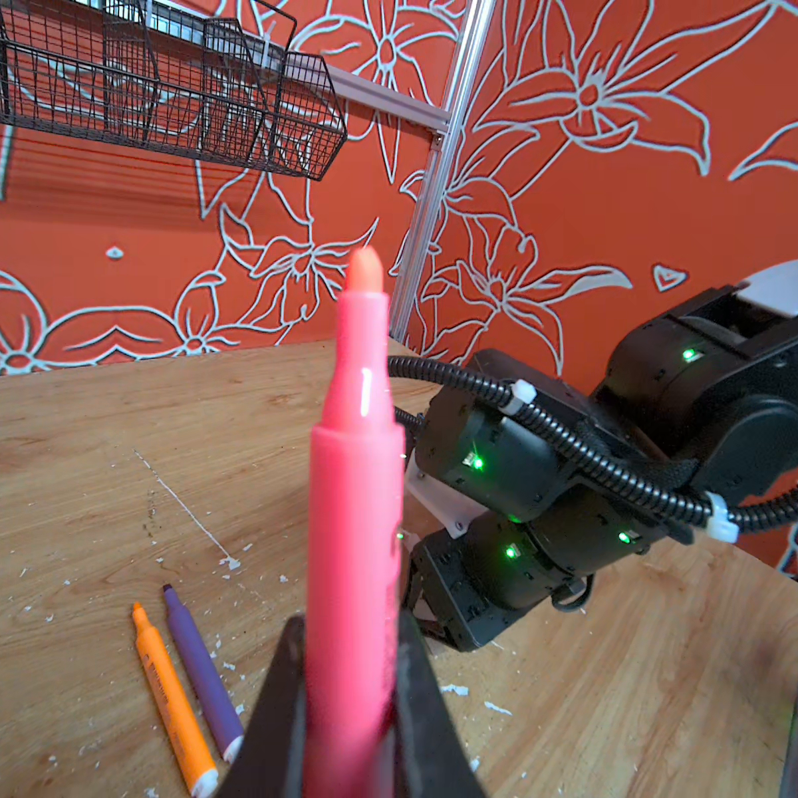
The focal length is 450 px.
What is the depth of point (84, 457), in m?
0.441
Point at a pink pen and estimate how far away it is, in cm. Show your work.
Location: (358, 436)
Edge pixels: (309, 521), (398, 524)
Size in the image = √((398 - 309)² + (524 - 521)²) = 89 px
True size ≈ 1.4 cm
Distance = focal length × true size / size in the image = 450 × 1.4 / 89 = 7.1 cm
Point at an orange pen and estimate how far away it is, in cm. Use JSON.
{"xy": [193, 757], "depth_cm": 24.5}
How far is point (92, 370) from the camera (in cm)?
57.7
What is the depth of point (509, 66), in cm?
77.0
